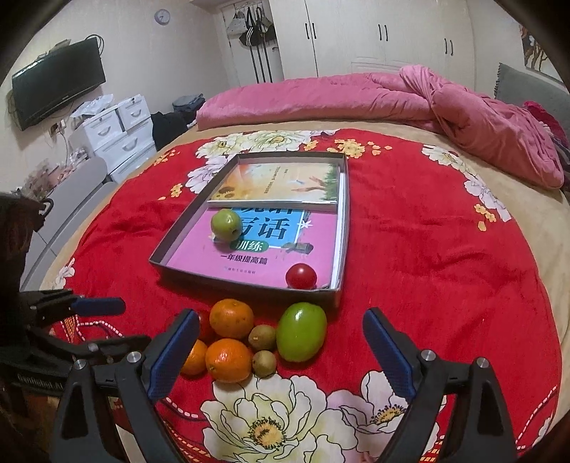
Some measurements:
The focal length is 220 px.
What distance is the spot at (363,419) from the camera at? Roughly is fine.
12 centimeters.

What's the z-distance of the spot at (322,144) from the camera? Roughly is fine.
45 centimeters.

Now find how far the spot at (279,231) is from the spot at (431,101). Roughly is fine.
70 centimeters.

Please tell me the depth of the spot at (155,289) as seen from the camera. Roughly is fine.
24 centimeters.

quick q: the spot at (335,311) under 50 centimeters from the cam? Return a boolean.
True

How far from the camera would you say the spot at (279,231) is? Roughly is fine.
28 centimeters.

